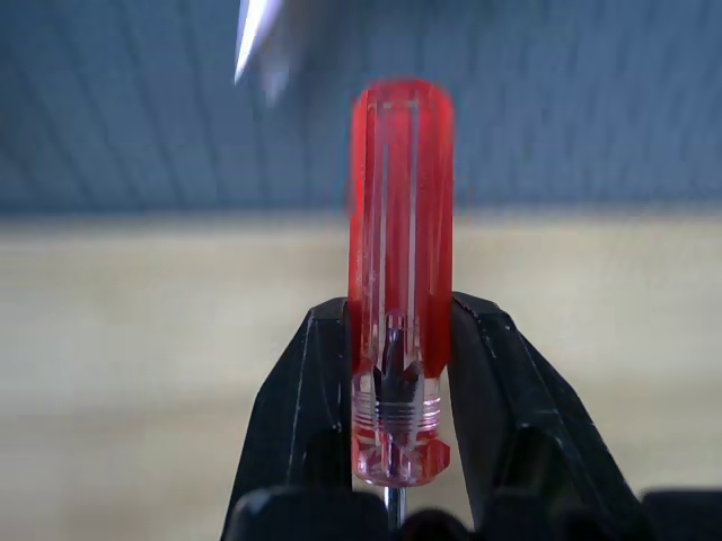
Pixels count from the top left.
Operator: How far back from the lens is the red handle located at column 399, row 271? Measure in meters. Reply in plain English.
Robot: The red handle located at column 399, row 271 has a depth from the camera of 0.094 meters.
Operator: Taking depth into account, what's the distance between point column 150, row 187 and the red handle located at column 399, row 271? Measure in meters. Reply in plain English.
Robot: The vector from point column 150, row 187 to the red handle located at column 399, row 271 has a length of 0.202 meters.
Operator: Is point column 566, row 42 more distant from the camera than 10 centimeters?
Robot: yep
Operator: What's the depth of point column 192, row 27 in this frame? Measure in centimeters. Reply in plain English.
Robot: From the lens, point column 192, row 27 is about 17.6 centimeters away.
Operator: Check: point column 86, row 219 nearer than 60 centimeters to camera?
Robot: yep
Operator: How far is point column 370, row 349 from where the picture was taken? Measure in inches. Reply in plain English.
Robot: The distance between the lens and point column 370, row 349 is 3.8 inches.
